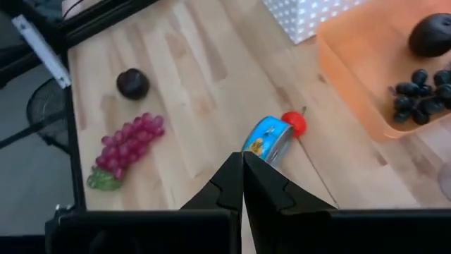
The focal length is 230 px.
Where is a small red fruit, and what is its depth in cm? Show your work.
Pixel: (292, 117)
Edges: (288, 112), (303, 133)
Apparent span = sqrt((303 - 288)^2 + (133 - 112)^2) = 26 px
Physical span ≈ 3.6 cm
Distance = focal length * physical span / apparent span = 230 * 3.6 / 26 = 31.8 cm
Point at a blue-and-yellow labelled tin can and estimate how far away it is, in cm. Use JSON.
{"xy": [268, 140], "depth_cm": 26.7}
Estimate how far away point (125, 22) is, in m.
0.535
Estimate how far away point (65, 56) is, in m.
0.540
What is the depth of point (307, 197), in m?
0.066
